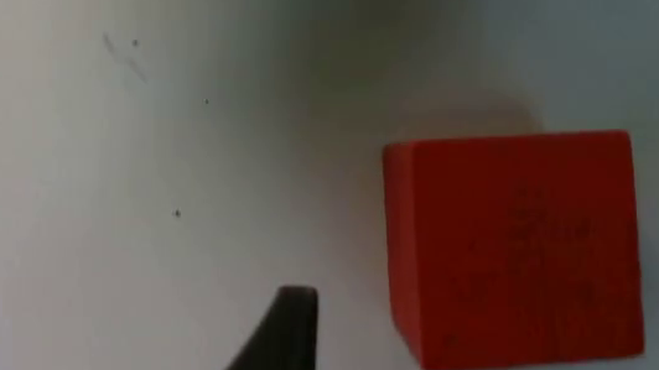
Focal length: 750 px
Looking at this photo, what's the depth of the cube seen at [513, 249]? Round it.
16 centimeters
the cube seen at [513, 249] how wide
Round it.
6 centimeters
